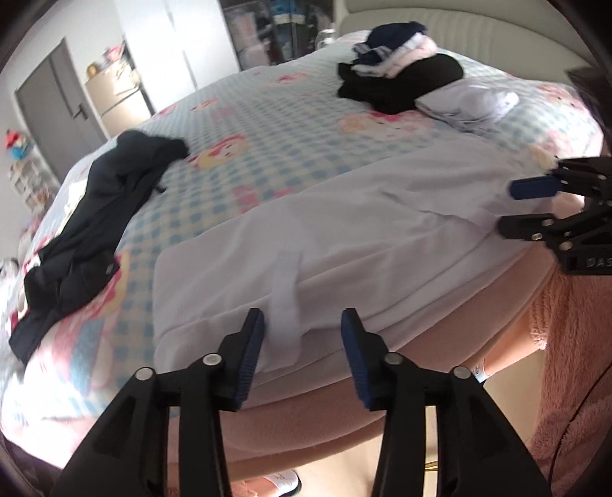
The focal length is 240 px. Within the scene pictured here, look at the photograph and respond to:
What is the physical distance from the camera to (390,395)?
2.47 inches

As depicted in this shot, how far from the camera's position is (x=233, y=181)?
11.60 inches

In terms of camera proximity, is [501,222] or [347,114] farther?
[347,114]

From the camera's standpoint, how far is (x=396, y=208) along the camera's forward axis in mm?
186

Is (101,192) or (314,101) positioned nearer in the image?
(101,192)

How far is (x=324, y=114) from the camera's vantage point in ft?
1.328

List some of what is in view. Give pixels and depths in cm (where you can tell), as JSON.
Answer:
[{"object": "crumpled black garment", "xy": [96, 214]}, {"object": "checked cartoon bedcover", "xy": [268, 126], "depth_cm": 41.6}, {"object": "pale white garment", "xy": [344, 229], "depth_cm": 17.6}]

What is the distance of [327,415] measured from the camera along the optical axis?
5.03 inches

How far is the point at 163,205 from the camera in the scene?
288mm

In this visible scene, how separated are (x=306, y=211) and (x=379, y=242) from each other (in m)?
0.067

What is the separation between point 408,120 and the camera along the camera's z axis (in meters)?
0.354

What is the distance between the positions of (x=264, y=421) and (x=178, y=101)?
1406 mm

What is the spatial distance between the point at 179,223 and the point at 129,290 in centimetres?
10.2

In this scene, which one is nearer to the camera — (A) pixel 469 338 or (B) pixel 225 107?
(A) pixel 469 338

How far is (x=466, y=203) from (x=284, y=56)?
218.3 centimetres

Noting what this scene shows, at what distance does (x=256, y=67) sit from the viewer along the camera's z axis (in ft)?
3.144

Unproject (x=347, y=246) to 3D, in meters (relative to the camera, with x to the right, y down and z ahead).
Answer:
(0.033, -0.005, 0.161)

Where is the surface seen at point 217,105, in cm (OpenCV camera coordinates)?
(-28.9, -51.9, 67.2)
